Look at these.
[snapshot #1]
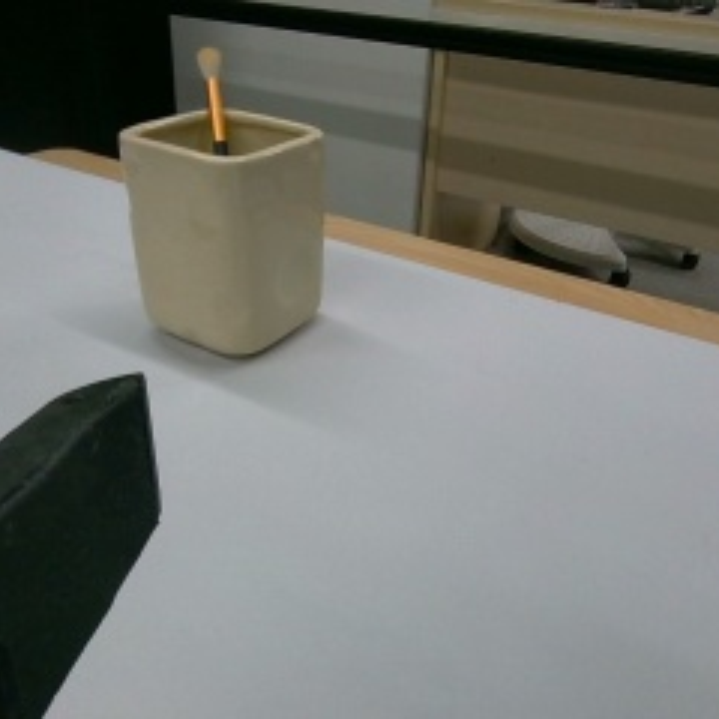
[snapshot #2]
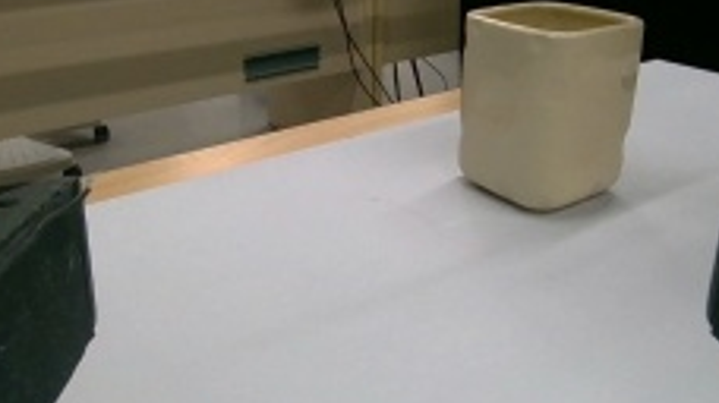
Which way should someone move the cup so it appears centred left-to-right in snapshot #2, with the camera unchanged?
left

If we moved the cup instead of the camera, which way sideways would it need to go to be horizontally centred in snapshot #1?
right

